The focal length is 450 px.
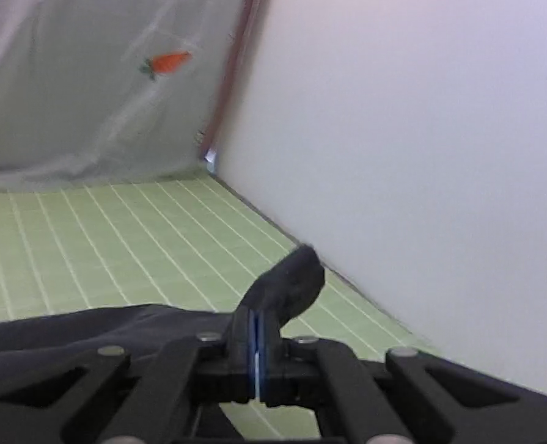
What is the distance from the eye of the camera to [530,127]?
1.148 ft

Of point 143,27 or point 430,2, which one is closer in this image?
point 430,2

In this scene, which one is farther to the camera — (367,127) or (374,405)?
(367,127)

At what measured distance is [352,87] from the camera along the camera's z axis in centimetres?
49.9

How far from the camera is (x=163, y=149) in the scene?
0.65 metres

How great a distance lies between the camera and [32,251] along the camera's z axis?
0.43 m

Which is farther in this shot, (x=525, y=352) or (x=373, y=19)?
(x=373, y=19)

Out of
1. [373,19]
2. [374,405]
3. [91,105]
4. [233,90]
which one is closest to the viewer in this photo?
[374,405]

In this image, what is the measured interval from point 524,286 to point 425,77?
0.23 metres

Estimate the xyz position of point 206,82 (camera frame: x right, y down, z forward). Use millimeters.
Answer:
(-95, -200, 626)

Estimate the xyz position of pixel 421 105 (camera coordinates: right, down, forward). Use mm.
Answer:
(151, -116, 434)

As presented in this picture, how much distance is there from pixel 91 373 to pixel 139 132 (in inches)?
22.84

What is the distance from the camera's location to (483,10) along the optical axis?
1.189ft

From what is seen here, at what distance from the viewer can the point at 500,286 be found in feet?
1.28

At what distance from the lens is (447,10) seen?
0.39 meters

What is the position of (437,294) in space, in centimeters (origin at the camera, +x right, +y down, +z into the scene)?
(17.1, 7.7, 45.1)

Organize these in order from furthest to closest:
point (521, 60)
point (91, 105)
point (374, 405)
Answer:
point (91, 105) > point (521, 60) > point (374, 405)

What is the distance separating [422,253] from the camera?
1.507 feet

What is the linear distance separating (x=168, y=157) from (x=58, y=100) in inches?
7.58

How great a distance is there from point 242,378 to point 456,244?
381 mm

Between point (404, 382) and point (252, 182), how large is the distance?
0.58m

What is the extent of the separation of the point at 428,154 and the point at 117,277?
0.34 m

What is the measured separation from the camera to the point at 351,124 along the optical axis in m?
0.51
